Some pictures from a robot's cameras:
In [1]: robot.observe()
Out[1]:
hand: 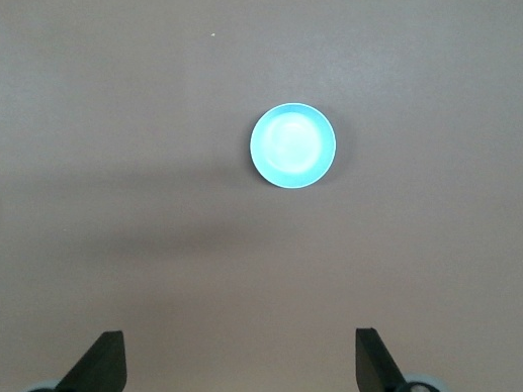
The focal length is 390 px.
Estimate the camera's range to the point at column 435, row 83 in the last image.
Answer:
Approximately 572 millimetres.
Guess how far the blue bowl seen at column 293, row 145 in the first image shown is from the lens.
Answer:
Approximately 590 millimetres.
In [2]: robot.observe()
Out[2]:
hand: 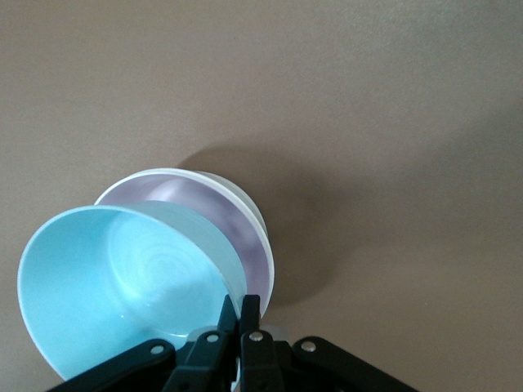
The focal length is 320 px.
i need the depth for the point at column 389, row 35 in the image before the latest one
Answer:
Approximately 559 millimetres.
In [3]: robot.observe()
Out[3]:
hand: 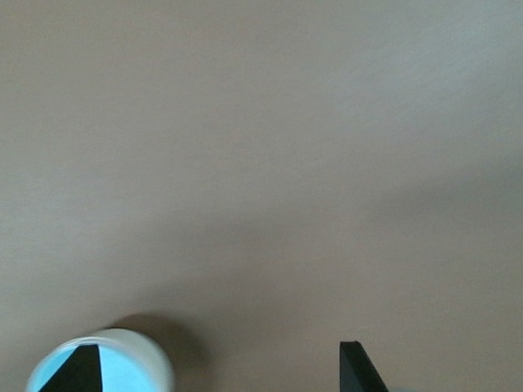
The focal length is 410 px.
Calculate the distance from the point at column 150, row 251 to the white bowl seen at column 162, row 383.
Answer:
Approximately 115 millimetres.
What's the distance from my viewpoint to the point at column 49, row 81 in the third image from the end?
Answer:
Approximately 580 millimetres.
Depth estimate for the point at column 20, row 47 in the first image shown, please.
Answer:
Approximately 570 millimetres.
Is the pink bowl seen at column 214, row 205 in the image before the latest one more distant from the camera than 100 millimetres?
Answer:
Yes.
